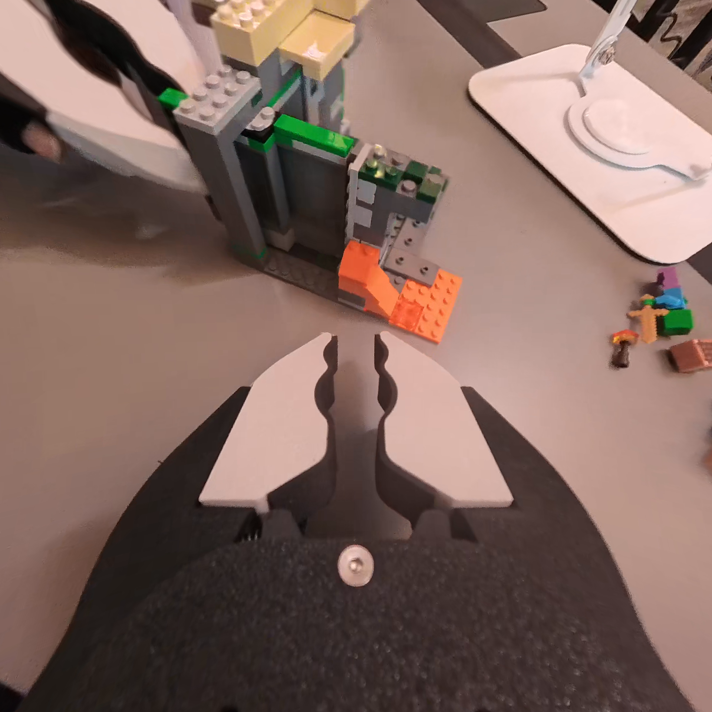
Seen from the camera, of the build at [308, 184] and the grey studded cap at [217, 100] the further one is the build.
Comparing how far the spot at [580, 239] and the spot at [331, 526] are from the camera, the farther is the spot at [580, 239].
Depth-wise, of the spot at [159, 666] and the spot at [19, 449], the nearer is the spot at [159, 666].
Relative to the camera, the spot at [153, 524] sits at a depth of 2.3 inches.
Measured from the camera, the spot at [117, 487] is 5.4 inches away.
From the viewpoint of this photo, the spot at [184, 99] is 4.6 inches away.
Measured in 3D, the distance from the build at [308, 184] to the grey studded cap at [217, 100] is 1.7 inches.
